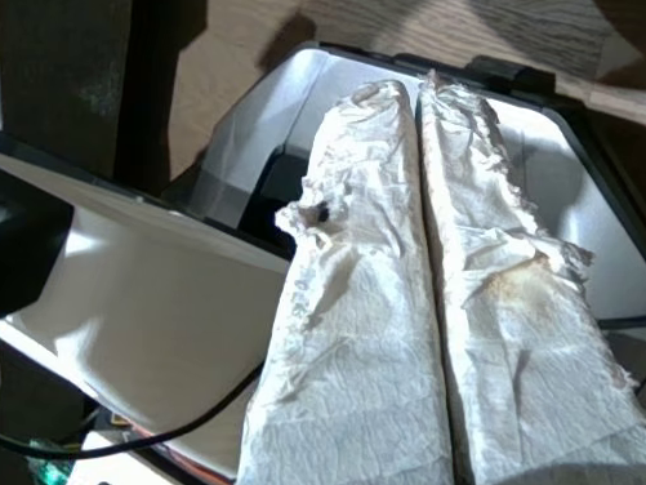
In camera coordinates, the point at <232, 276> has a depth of 40.9 centimetres.
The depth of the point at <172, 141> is 121.0 centimetres.
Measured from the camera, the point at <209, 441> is 43.0 centimetres away.
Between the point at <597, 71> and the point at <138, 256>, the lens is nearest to the point at <138, 256>.
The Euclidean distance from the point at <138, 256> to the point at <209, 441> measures 12.5 centimetres.
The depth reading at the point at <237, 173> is 80.4 centimetres.
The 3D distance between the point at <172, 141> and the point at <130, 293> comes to 88.5 centimetres.
